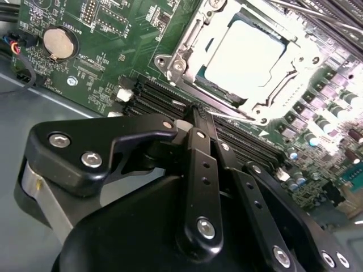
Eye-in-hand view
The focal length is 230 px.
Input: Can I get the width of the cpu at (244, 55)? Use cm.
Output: 4.3cm
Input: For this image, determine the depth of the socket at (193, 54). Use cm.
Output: 15.2cm
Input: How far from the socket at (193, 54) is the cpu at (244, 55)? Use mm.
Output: 34mm
